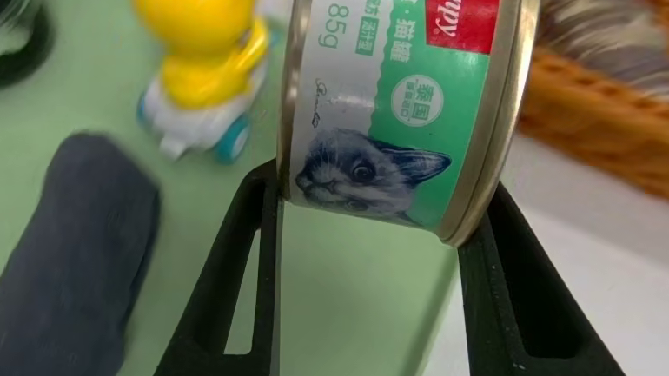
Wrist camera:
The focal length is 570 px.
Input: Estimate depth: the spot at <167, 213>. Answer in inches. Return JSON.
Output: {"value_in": 11.6}
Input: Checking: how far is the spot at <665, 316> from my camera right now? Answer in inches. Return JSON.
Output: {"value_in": 11.8}
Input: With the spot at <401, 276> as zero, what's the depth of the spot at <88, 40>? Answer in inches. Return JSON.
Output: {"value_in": 1.9}
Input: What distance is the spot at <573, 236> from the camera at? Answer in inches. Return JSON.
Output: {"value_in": 12.4}
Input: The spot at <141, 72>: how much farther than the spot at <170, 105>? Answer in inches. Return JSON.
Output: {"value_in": 2.2}
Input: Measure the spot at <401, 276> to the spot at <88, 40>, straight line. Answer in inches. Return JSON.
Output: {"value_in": 9.2}
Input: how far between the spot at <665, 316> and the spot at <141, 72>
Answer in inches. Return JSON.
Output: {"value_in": 12.7}
